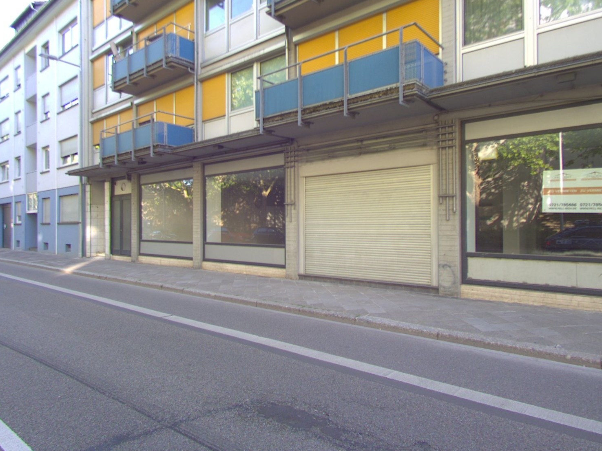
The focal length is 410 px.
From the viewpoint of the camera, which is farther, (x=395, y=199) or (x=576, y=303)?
(x=395, y=199)

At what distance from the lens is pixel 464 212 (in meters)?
8.00

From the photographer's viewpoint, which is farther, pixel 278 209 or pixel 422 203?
pixel 278 209

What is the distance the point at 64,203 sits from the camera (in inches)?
792

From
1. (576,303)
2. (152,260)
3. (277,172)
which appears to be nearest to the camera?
(576,303)

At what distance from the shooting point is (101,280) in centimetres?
1237

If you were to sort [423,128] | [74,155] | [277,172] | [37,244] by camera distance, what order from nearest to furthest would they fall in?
[423,128] < [277,172] < [74,155] < [37,244]

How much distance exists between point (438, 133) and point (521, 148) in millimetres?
1977

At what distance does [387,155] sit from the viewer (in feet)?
29.5

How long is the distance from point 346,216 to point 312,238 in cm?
112

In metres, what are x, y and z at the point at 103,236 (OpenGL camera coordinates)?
(-9.13, -0.50, -18.39)

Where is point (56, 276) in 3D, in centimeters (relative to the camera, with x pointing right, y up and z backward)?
(-837, -168, -1348)

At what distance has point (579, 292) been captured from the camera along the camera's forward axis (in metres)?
6.88

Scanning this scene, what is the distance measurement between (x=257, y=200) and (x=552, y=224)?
13.4 meters

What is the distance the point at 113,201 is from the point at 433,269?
1343 centimetres

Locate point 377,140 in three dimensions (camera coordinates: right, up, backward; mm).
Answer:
(1671, 1832, -9071)

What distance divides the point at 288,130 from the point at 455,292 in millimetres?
4959

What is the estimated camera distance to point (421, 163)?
8486 mm

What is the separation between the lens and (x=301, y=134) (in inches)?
395

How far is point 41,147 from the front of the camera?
21.7 m

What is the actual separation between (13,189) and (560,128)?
95.1 ft

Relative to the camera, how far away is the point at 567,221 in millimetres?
18868
